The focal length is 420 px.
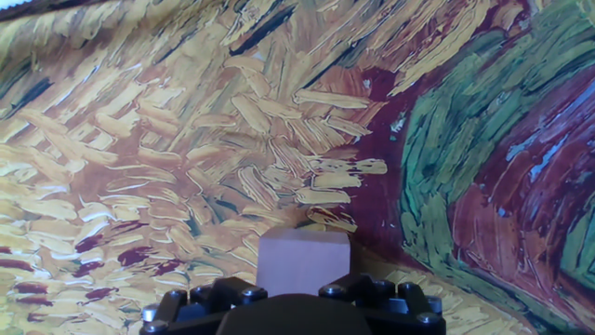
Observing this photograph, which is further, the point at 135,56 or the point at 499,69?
the point at 135,56

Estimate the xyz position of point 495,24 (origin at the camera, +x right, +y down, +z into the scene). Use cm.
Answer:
(14.9, -10.6, 32.3)

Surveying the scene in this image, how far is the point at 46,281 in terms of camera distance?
1.114 feet

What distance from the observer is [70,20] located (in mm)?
331

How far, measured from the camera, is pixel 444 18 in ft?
1.069

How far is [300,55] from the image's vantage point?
0.333m

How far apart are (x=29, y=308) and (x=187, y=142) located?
0.608ft

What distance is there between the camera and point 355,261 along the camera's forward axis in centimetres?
32.1

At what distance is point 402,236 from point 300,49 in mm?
165

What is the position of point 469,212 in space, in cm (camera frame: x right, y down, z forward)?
(12.8, 3.7, 31.8)

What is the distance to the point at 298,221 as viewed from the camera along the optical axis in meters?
0.326

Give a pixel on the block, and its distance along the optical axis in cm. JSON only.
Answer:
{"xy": [304, 262], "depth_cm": 26.5}

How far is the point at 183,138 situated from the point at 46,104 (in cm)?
11.9

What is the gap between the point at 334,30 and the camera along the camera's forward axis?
332mm

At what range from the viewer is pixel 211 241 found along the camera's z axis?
33.1cm

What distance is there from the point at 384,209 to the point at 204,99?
0.546 feet
